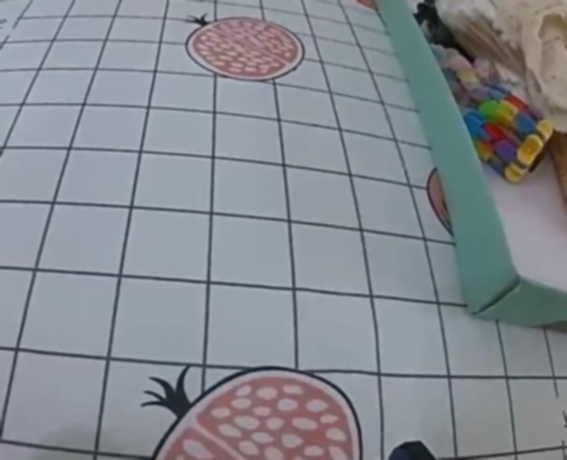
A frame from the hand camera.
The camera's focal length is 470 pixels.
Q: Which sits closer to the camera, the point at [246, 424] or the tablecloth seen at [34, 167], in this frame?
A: point at [246, 424]
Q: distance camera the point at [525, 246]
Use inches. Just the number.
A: 8.1
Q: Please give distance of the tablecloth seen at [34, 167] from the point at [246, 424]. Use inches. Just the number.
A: 4.9
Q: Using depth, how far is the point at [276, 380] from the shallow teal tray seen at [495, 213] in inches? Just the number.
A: 4.0
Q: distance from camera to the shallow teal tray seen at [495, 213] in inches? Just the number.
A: 6.5
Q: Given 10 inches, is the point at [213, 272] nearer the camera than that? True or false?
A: true
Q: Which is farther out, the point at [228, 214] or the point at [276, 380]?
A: point at [228, 214]
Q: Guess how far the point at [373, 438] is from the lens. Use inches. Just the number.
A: 5.3
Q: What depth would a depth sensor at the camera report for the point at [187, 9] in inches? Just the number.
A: 10.2
